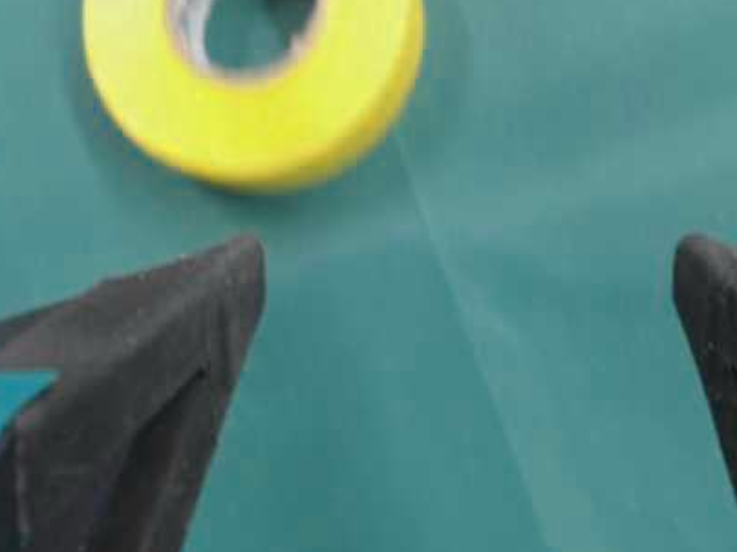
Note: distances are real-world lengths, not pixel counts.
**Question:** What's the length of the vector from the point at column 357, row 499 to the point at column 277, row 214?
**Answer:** approx. 66 mm

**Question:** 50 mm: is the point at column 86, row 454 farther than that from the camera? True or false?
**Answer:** true

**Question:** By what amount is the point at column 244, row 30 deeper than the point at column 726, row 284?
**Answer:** approx. 140 mm

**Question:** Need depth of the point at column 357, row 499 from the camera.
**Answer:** approx. 260 mm

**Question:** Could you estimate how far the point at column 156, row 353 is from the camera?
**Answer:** approx. 132 mm

